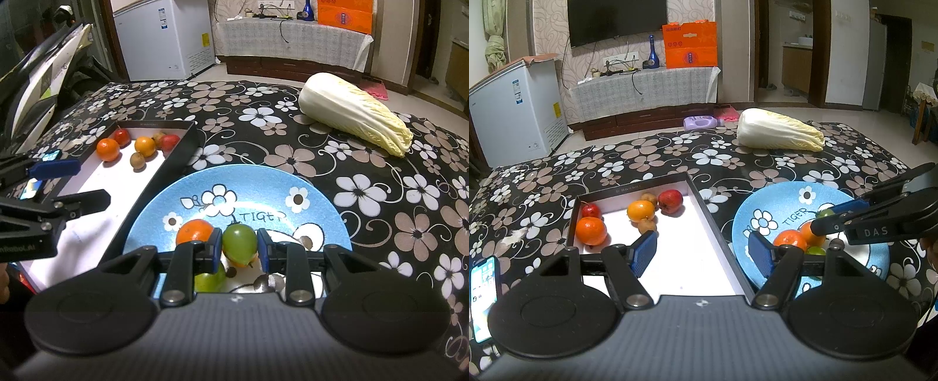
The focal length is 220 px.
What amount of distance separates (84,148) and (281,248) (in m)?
0.462

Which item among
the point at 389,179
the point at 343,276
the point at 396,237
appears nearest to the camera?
the point at 343,276

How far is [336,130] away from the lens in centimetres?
33.8

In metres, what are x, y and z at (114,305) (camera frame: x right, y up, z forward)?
(-0.034, -0.034, 0.046)

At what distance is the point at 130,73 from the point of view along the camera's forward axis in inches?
76.29

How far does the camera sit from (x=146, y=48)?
5.401 ft

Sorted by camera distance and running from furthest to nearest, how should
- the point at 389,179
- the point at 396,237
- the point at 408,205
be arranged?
the point at 389,179, the point at 408,205, the point at 396,237

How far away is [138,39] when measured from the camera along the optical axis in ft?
5.233

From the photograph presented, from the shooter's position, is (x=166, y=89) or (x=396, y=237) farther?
(x=166, y=89)

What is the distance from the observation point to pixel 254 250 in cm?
13.6

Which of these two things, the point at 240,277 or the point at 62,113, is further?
the point at 62,113

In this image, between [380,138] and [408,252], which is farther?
[380,138]

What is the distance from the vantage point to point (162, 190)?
22.6 centimetres

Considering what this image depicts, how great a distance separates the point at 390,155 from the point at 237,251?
299 millimetres

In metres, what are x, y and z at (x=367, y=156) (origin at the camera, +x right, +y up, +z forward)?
(0.197, 0.037, 0.288)

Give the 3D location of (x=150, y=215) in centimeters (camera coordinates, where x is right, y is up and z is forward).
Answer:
(-9.1, -3.7, 21.3)

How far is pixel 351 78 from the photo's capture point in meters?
1.359

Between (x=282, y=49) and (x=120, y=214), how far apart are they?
166.5 centimetres

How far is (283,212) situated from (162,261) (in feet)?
0.533

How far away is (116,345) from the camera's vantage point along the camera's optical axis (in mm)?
33

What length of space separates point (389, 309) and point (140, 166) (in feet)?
1.054

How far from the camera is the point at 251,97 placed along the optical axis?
0.442 m

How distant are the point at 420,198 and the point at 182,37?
193.7 cm
